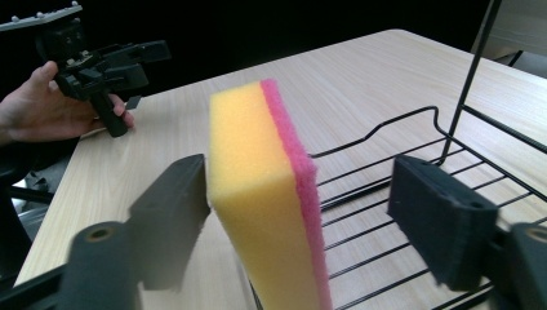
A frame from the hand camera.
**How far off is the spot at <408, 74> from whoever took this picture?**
Approx. 40.2 centimetres.

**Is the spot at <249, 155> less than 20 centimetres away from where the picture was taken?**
Yep.

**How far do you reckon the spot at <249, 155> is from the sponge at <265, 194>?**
Approx. 1.2 centimetres.

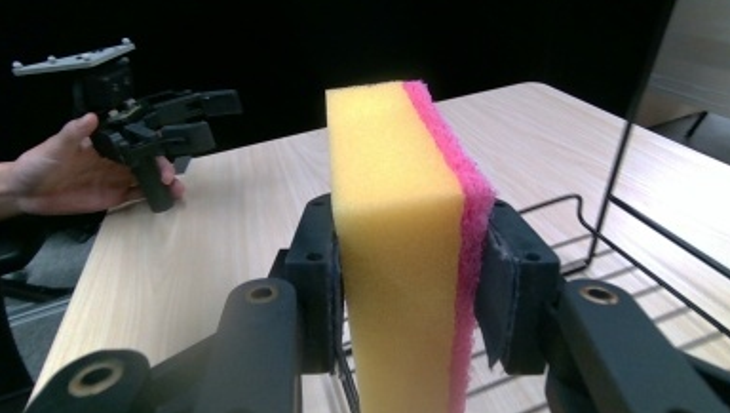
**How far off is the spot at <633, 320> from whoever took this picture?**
Approx. 6.2 centimetres.

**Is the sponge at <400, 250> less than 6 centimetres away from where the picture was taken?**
Nope.

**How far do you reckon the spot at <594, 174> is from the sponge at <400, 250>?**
Approx. 38.2 centimetres.

